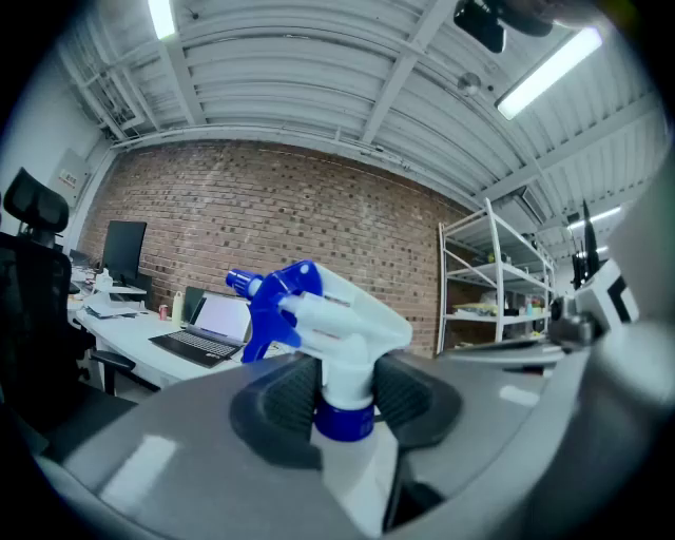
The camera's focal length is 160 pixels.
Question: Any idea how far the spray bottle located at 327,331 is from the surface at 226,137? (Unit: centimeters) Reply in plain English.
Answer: Around 197.9 cm, point to point.

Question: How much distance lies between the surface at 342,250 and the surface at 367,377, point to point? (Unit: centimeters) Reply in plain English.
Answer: Best guess: 120.0 cm.

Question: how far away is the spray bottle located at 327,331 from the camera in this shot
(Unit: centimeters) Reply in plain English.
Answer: Approximately 8.4 cm.

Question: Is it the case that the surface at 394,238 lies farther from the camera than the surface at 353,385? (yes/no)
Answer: yes

